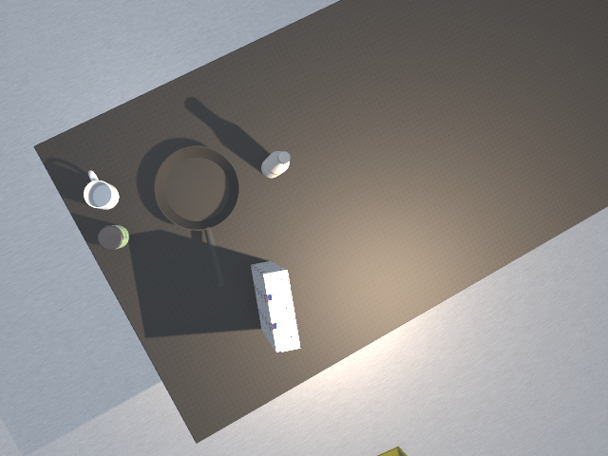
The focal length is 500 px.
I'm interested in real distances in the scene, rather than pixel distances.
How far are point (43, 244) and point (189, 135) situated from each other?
101.2 cm

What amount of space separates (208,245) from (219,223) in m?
0.070

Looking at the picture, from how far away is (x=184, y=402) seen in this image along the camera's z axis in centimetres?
142.3

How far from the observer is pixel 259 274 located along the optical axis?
1.251 m

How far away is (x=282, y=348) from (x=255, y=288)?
296mm

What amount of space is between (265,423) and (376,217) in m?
1.185

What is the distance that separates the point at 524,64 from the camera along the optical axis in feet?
5.392

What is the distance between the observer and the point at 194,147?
1385 millimetres

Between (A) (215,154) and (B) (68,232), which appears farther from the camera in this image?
(B) (68,232)

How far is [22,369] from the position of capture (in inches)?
78.28

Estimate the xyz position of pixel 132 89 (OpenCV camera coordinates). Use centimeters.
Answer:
(-73.4, -59.2, 207.7)

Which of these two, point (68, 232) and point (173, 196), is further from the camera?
point (68, 232)

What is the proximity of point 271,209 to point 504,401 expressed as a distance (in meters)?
1.678

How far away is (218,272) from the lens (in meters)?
1.375

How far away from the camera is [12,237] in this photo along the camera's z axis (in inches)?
77.89

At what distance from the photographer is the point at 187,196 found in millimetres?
1419

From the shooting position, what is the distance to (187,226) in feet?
4.552

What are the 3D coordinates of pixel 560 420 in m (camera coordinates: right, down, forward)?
(1.238, 0.931, 2.505)

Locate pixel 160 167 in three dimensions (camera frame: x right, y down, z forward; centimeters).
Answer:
(-40.3, -16.9, 136.3)

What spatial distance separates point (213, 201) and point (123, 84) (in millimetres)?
974
